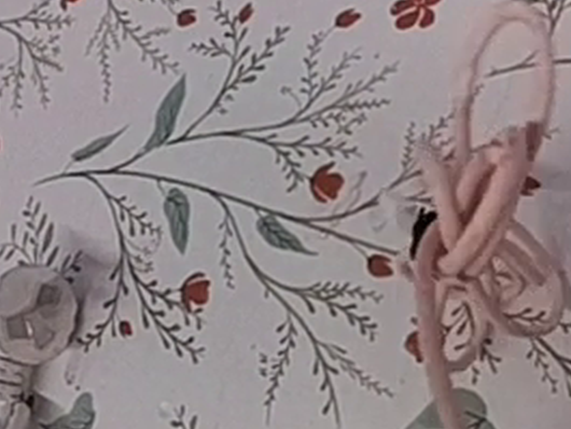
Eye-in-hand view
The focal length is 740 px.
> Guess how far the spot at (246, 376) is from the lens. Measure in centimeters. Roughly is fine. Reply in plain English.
The distance from the camera to the spot at (246, 376) is 21 centimeters.
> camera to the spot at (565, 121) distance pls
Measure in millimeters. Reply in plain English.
From the lens, the spot at (565, 121) is about 180 millimeters away.
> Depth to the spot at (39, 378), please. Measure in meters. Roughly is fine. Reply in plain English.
The camera sees the spot at (39, 378) at a depth of 0.25 meters.
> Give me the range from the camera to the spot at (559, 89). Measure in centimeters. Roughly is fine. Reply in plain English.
The z-distance from the camera to the spot at (559, 89) is 18 centimeters.
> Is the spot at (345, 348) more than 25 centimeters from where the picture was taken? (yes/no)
no
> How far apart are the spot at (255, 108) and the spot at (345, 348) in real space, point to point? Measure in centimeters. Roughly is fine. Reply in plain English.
The actual distance between the spot at (255, 108) and the spot at (345, 348) is close to 8 centimeters.
